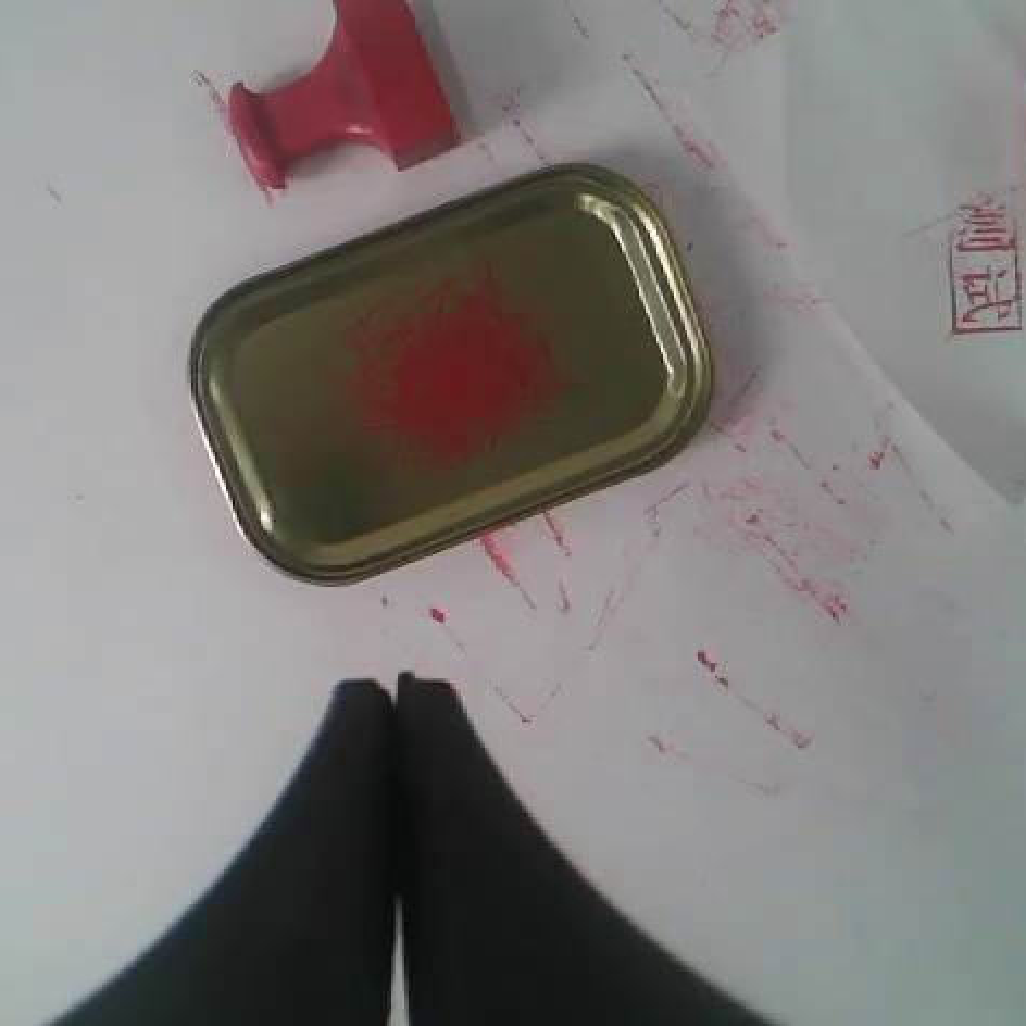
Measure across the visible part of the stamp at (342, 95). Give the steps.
Physical span ~ 5.5 cm
Edges: (235, 138), (431, 60)
Span in pixels = sqrt((431 - 235)**2 + (138 - 60)**2) = 211 px
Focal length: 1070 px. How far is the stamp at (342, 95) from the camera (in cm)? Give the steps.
Distance = focal length * physical span / span in pixels = 1070 * 5.5 / 211 = 27.9 cm
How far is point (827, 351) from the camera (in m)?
0.299
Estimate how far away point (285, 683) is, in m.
0.291
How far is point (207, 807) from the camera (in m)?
0.290
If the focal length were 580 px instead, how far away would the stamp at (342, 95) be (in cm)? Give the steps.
Distance = focal length * physical span / span in pixels = 580 * 5.5 / 211 = 15.1 cm
